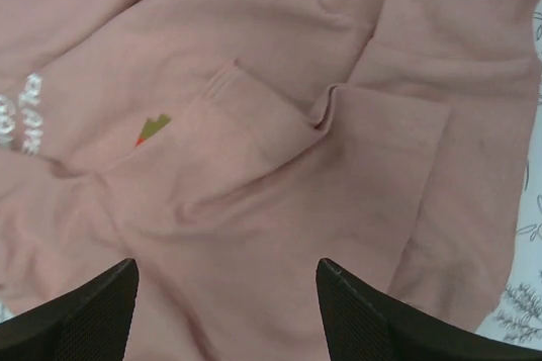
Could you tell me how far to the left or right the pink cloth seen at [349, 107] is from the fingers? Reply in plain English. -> Approximately 6.6 centimeters right.
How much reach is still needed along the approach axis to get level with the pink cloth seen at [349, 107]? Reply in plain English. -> 10.3 centimeters along the approach axis.
